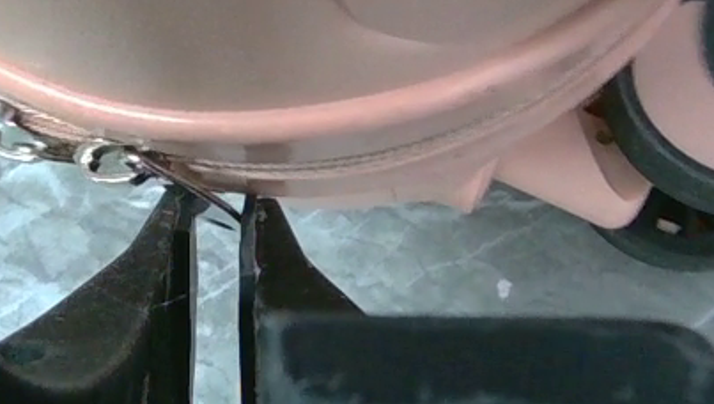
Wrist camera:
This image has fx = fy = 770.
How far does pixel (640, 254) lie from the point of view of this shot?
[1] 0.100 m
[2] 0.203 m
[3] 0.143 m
2

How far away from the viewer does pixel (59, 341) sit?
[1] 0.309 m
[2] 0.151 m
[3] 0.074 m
3

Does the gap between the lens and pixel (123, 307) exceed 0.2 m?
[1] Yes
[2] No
2

